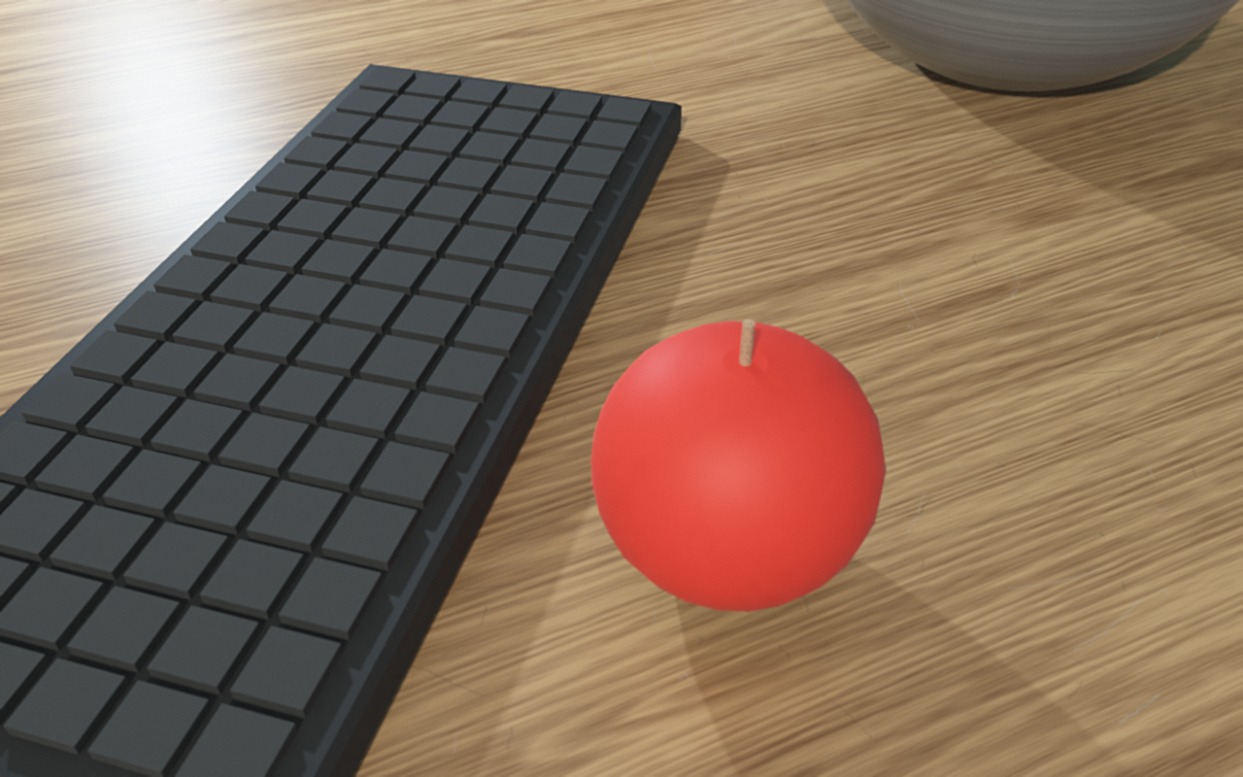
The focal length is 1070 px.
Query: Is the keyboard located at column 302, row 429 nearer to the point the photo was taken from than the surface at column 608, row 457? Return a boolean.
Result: false
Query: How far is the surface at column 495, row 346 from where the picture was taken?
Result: 29.2 cm
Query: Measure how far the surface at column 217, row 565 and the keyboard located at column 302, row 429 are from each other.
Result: 4.2 cm
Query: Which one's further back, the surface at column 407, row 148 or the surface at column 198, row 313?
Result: the surface at column 407, row 148
